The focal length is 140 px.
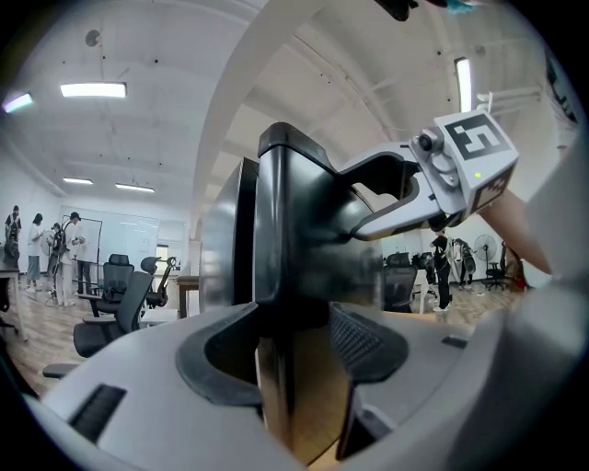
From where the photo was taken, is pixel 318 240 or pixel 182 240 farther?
pixel 182 240

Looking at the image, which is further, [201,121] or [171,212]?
[171,212]

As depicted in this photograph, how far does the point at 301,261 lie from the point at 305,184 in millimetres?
65

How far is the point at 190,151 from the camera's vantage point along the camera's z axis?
8.582 feet

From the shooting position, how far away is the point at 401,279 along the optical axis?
1.37 m

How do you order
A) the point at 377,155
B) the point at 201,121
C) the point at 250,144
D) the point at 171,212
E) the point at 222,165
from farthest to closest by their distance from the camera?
the point at 171,212
the point at 222,165
the point at 250,144
the point at 201,121
the point at 377,155

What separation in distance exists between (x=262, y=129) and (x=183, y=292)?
3.16m

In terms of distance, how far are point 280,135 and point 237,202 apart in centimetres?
7.6

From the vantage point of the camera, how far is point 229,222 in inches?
5.12

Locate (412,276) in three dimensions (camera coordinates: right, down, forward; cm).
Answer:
(131.1, 44.1, 124.2)

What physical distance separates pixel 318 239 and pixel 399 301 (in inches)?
72.26

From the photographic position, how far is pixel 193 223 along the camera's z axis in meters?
3.67

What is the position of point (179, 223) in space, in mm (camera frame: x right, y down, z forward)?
(-4309, -513, 4324)

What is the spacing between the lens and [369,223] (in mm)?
134

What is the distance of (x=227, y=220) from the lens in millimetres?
134

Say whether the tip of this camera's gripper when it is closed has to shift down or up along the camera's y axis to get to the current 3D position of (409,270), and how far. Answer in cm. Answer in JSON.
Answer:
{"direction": "down", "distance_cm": 33.7}

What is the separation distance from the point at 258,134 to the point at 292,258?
136.44 inches

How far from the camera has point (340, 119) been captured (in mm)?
2123

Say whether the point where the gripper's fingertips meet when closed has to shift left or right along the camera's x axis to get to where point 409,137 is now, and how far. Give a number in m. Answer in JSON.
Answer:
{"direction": "right", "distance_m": 2.496}

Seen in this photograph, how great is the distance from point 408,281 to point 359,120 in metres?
2.84

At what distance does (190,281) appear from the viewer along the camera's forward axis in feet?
2.23

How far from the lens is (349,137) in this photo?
2.58 meters

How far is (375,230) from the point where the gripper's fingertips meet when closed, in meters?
0.10

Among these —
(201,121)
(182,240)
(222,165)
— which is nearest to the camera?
(201,121)

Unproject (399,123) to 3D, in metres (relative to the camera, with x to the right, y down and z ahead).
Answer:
(2.017, -2.170, 1.838)

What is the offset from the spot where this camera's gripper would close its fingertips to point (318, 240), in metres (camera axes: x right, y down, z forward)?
(0.012, -0.050, 0.005)

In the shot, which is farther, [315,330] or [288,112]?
[288,112]
